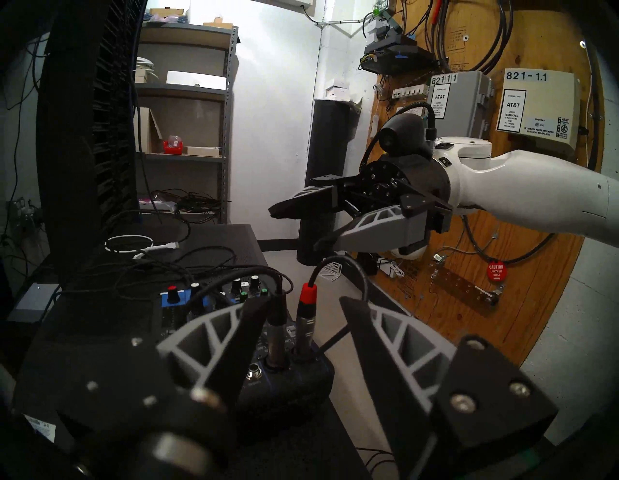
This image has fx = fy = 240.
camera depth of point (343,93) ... 1530 millimeters
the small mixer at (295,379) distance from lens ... 175 millimeters
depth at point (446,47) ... 887 millimeters
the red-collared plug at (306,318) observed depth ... 180 millimeters
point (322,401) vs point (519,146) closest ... point (322,401)
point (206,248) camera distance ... 474 millimeters
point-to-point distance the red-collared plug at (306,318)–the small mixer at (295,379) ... 49 millimeters
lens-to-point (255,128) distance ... 1643 millimeters
